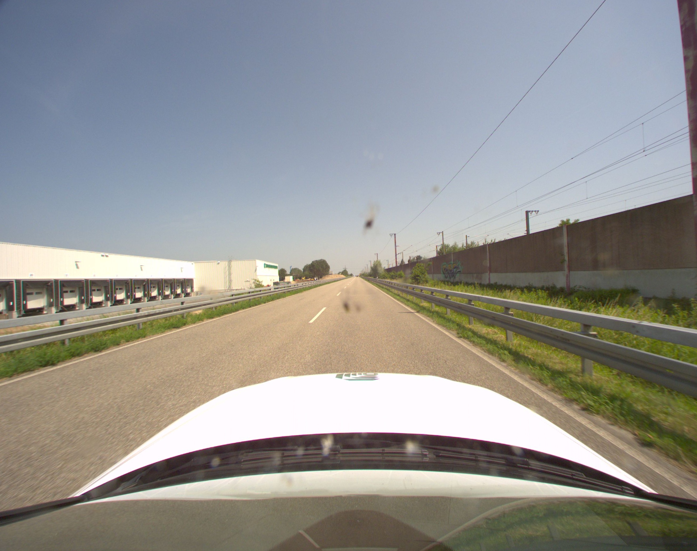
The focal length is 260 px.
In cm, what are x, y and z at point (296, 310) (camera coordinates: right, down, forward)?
(-263, 165, 1205)

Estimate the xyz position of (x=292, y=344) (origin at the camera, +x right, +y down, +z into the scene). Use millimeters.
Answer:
(-1358, 1558, 5838)

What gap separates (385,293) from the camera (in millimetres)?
21553

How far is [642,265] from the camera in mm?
9332

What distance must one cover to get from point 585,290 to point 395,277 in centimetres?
3388

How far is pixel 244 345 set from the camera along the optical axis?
595cm

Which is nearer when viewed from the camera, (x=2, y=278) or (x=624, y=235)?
(x=624, y=235)

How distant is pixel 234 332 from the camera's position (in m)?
7.32

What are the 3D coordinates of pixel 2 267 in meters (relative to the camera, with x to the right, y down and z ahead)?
(-39.12, -0.68, 29.11)

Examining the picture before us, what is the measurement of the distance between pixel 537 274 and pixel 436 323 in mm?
10334

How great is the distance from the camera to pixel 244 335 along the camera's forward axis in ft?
23.1

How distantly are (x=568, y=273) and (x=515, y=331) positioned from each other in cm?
1046

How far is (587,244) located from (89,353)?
17316 mm

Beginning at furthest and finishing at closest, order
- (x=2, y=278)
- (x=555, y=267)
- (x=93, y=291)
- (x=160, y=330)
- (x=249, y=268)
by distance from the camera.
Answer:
(x=249, y=268) → (x=93, y=291) → (x=2, y=278) → (x=555, y=267) → (x=160, y=330)

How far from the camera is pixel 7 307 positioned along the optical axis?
29230mm

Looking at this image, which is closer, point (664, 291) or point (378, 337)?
point (378, 337)

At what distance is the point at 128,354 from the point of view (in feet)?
18.0

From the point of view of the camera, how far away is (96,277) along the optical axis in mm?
40281

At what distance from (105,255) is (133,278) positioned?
6.65m

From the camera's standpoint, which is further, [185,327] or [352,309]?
[352,309]

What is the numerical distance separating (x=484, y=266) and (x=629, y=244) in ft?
36.3

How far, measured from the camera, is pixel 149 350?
5659 millimetres

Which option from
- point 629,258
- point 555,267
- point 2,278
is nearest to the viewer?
point 629,258
